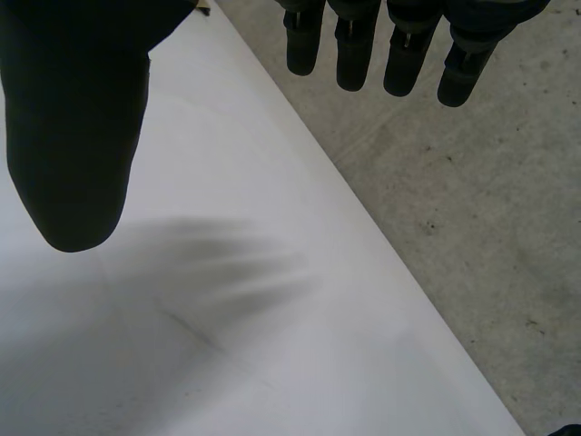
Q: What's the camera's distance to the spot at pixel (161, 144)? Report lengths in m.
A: 0.29m
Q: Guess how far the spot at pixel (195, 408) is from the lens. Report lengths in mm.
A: 168mm
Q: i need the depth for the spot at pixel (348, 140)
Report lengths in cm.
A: 70cm
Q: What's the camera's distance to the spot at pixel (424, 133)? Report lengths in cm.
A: 62cm
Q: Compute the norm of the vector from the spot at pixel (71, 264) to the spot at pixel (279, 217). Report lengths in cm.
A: 21cm
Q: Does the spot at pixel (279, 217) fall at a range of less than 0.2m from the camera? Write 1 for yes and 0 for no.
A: 0
